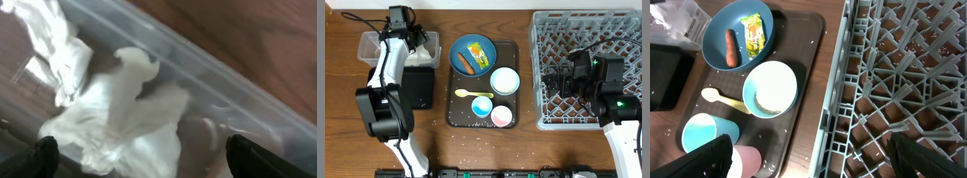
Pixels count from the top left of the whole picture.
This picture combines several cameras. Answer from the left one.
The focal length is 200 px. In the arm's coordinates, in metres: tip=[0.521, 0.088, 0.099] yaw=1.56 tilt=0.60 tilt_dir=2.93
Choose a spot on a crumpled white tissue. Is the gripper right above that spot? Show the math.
Crumpled white tissue: at (121, 112)
Going straight down, the gripper lands at: (128, 128)
Gap right in the picture: about -0.006 m
Gap up in the picture: about 0.013 m
Picture right, in the arm's axes = (cos(yaw), sin(yaw)) = (cos(1.56), sin(1.56)) = (0.011, 1.000)
Picture up, in the arm's axes = (-sin(yaw), cos(yaw)) = (-1.000, 0.011)
Move = gap right * picture right + gap up * picture up = -0.006 * (0.011, 1.000) + 0.013 * (-1.000, 0.011) = (-0.013, -0.006) m
Target = tip + move = (0.521, 0.088) + (-0.013, -0.006) = (0.508, 0.082) m
Length of the move = sqrt((-0.013)^2 + (-0.006)^2) = 0.014 m
Lined up (within 0.02 m)? 0.014 < 0.02, so yes
